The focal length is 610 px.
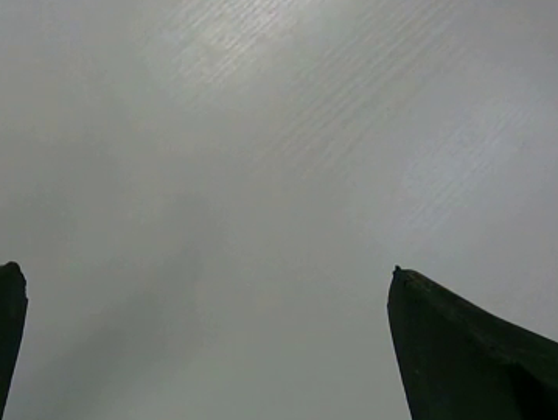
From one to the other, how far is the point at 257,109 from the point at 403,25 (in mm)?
96

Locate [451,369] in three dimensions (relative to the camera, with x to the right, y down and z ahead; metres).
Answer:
(0.030, 0.028, 0.110)

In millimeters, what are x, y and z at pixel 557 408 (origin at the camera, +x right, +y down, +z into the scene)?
(34, 24, 76)

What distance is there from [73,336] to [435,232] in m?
0.222

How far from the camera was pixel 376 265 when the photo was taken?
37.0 cm

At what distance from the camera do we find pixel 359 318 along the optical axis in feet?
1.228

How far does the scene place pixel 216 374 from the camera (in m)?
0.360

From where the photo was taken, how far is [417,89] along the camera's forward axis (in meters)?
0.358

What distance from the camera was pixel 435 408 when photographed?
11.8 cm

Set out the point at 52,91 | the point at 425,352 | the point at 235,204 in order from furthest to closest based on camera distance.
the point at 235,204 → the point at 52,91 → the point at 425,352

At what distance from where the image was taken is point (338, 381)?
37.8 centimetres

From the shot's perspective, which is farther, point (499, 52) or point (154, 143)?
point (499, 52)

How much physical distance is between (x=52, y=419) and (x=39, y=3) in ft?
0.756

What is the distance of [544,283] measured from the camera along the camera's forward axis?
39.7 centimetres

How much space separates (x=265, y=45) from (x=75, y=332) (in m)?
0.192

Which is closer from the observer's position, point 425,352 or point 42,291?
point 425,352

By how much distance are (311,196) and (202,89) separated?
8.7 cm

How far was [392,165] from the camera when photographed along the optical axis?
362 mm

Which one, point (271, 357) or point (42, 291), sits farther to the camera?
point (271, 357)

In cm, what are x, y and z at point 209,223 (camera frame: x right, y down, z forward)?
(-4.0, 0.7, 34.4)

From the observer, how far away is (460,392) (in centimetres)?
10.6

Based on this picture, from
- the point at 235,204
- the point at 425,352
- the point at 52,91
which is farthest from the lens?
the point at 235,204

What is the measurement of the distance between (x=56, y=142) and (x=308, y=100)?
14.0 centimetres
